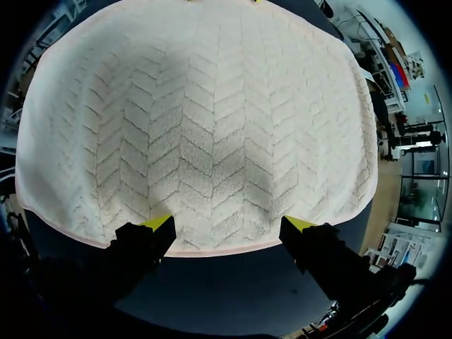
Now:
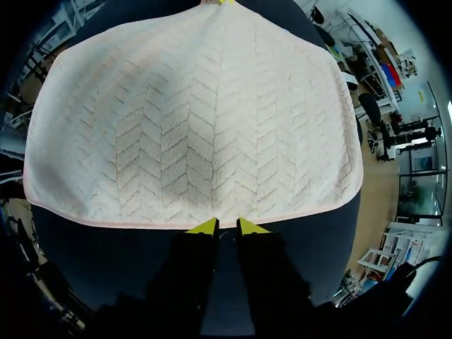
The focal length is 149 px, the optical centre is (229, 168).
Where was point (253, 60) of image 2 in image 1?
[263, 44]
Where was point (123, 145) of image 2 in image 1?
[102, 152]
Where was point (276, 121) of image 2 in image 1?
[294, 119]
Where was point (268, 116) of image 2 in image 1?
[285, 112]
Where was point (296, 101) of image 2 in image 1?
[315, 95]
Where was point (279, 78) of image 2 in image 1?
[295, 67]
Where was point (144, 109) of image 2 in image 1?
[126, 105]
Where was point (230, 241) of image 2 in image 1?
[235, 265]
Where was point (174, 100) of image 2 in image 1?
[164, 91]
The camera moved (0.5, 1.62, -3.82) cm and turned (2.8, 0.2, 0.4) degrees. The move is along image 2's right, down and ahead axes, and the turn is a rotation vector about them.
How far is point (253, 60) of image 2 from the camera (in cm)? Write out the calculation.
Same point in image 1: (263, 44)
Lens distortion: too large to triangulate
Depth by eye ≈ 17.7 cm
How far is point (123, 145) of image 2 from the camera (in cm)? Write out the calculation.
Same point in image 1: (102, 152)
Lens distortion: too large to triangulate
Depth by eye ≈ 13.5 cm
